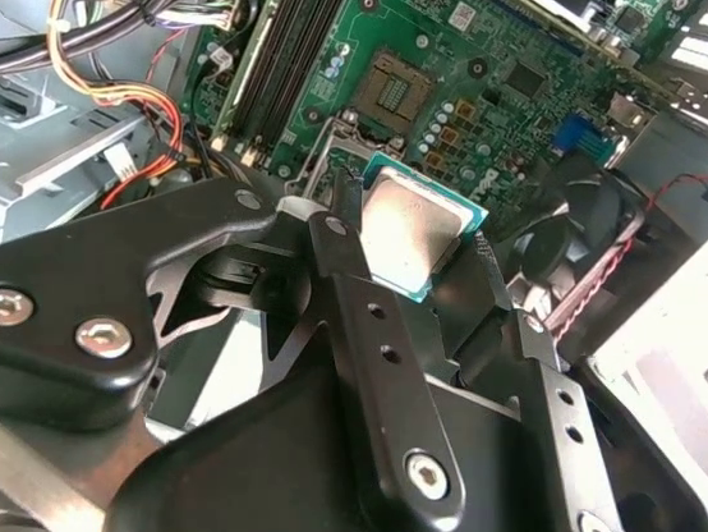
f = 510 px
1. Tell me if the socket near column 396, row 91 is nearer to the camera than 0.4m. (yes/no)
Yes
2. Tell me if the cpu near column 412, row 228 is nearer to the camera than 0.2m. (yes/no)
Yes
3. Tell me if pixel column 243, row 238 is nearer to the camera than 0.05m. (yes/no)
No
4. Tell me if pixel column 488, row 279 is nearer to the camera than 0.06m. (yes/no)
No
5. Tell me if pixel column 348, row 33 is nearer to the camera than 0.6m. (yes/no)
Yes
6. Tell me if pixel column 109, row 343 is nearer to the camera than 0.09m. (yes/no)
Yes
